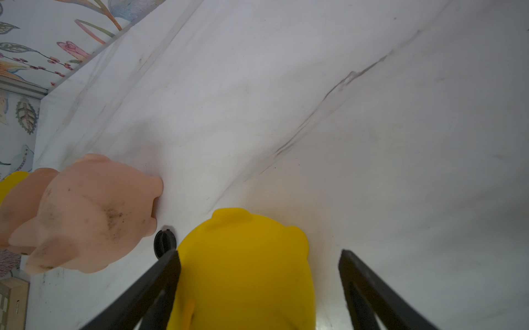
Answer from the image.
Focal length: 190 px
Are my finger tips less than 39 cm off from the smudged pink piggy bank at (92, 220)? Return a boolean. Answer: True
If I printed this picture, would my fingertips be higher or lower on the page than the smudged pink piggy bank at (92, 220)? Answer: Lower
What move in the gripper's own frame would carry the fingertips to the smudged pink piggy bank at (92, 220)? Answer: Left by 16.3 cm, then down by 4.4 cm, then forward by 7.2 cm
